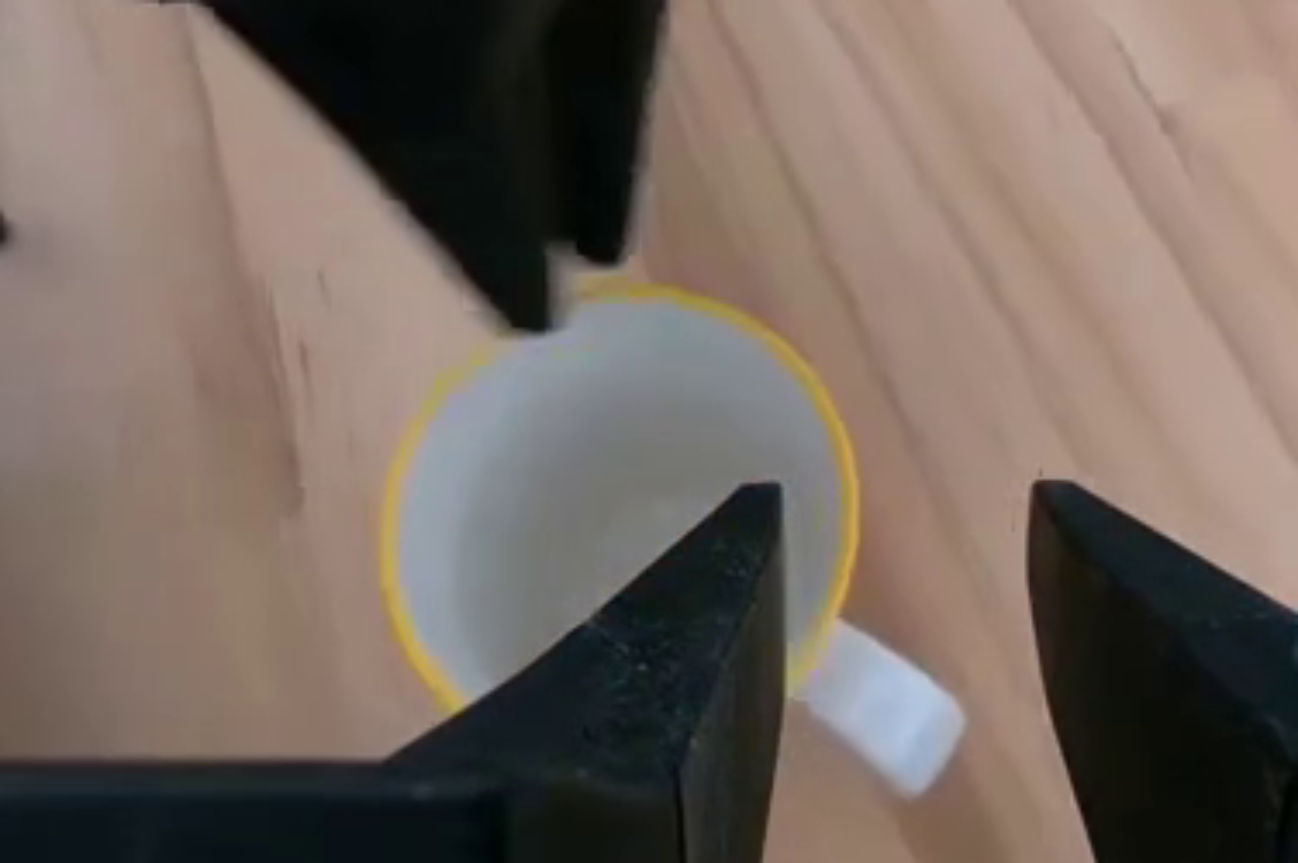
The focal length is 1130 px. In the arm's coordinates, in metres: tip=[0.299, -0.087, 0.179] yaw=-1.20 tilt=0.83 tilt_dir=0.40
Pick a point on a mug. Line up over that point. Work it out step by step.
Mug: at (588, 440)
Spot straight below the gripper: (878, 761)
Offset right in the picture: about -0.057 m
Offset up in the picture: about 0.048 m
Picture right, in the arm's axes = (cos(yaw), sin(yaw)) = (cos(-1.20), sin(-1.20)) = (0.362, -0.932)
Picture up, in the arm's axes = (-sin(yaw), cos(yaw)) = (0.932, 0.362)
Move = offset right * picture right + offset up * picture up = -0.057 * (0.362, -0.932) + 0.048 * (0.932, 0.362) = (0.024, 0.071) m
Target = tip + move = (0.299, -0.087) + (0.024, 0.071) = (0.323, -0.016) m
Distance to move = sqrt(0.024^2 + 0.071^2) = 0.075 m
Lined up already (within 0.02 m)? 0.075 >= 0.02, so no
